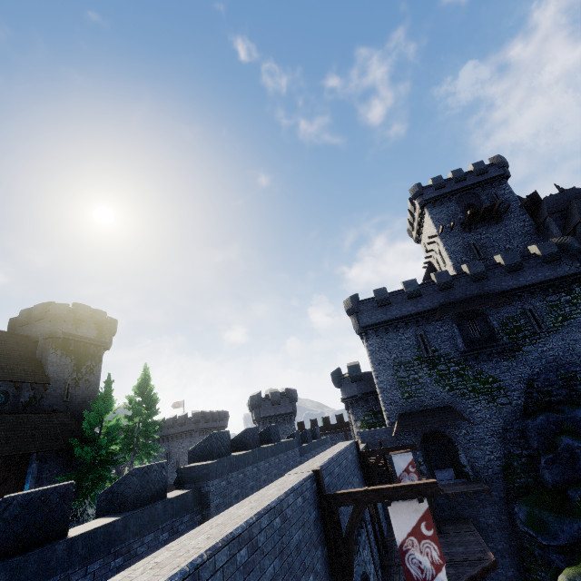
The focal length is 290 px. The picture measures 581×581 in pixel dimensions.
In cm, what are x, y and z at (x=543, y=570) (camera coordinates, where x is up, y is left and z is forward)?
(-1829, -1651, 1897)

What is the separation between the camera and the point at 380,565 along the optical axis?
16.7m

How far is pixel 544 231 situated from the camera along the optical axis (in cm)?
3250

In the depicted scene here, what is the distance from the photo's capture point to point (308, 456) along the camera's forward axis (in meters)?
20.8

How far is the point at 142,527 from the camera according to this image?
7379 mm

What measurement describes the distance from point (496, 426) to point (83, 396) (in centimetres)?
3986

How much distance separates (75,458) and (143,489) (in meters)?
25.5

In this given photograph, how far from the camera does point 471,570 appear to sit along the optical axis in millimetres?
15453

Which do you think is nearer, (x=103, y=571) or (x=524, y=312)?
(x=103, y=571)

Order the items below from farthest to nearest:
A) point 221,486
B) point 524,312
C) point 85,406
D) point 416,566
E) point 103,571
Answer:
point 85,406 > point 524,312 > point 221,486 > point 416,566 > point 103,571

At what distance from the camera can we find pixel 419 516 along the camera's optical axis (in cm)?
804

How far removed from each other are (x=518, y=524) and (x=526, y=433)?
6.32 meters

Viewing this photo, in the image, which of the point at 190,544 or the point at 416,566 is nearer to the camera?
the point at 190,544

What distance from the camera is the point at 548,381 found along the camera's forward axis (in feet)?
76.7

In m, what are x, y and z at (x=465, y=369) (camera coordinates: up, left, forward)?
(-7.05, -15.50, 25.77)

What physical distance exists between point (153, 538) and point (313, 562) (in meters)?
4.19

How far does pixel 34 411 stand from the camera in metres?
26.8

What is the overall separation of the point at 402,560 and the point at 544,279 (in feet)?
91.8

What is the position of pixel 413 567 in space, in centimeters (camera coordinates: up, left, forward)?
(-736, -327, 771)

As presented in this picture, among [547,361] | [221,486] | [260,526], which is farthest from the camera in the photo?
[547,361]

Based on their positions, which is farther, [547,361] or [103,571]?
[547,361]

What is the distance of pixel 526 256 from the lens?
27141 millimetres

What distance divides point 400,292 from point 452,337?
6180mm
